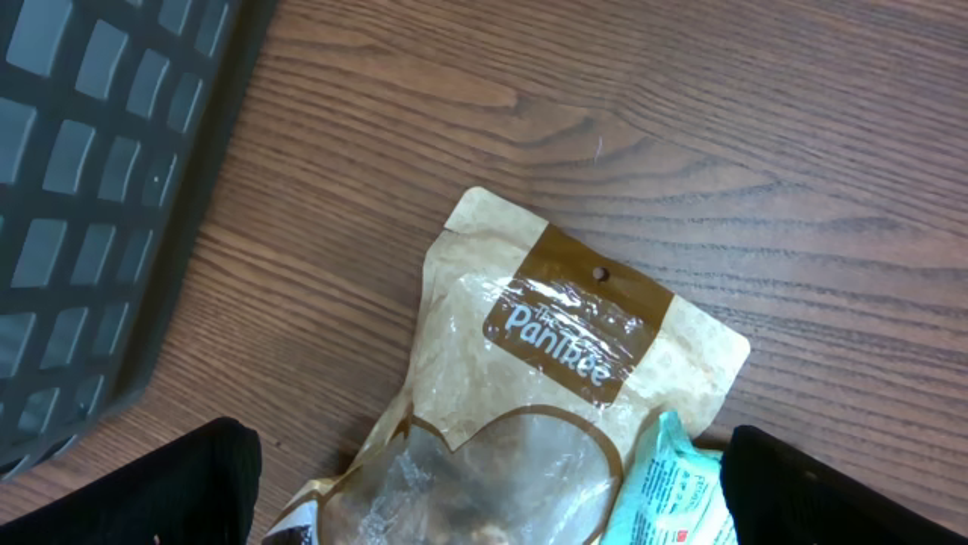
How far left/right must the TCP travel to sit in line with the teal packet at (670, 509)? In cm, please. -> right 7.8 cm
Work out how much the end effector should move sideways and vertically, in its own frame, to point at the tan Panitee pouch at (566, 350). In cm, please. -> right 3.7 cm; down 5.7 cm
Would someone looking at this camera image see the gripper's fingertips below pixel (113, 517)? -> no
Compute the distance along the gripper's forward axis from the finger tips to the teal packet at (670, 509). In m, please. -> ~0.070 m
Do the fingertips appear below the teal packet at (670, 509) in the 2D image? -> no
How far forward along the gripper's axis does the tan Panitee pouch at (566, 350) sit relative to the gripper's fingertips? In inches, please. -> ~4.5 in
